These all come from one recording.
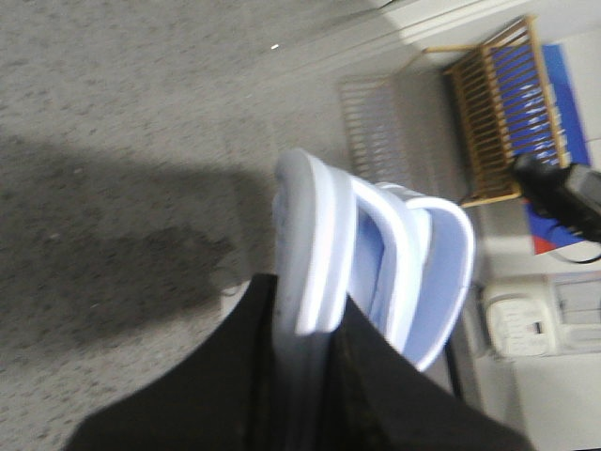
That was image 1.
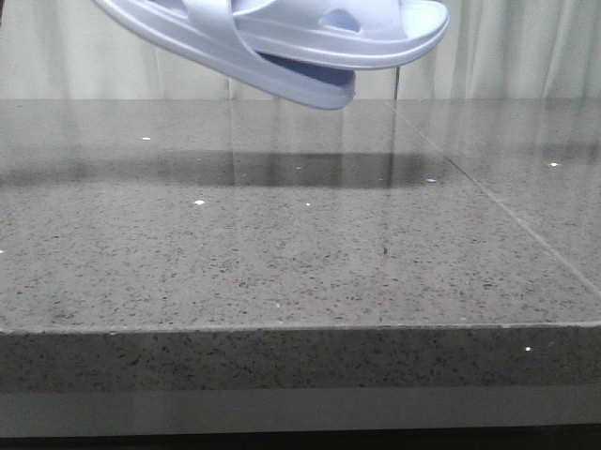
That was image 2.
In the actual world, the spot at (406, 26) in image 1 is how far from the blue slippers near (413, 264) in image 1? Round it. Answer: 43 inches
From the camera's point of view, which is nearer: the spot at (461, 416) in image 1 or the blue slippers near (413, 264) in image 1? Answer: the spot at (461, 416) in image 1
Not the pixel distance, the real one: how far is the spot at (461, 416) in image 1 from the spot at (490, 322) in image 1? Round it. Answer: 52 inches
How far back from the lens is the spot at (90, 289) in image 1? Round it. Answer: 10 inches
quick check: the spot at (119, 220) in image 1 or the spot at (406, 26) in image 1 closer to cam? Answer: the spot at (119, 220) in image 1
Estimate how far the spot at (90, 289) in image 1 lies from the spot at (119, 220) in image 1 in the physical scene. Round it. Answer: 2 inches
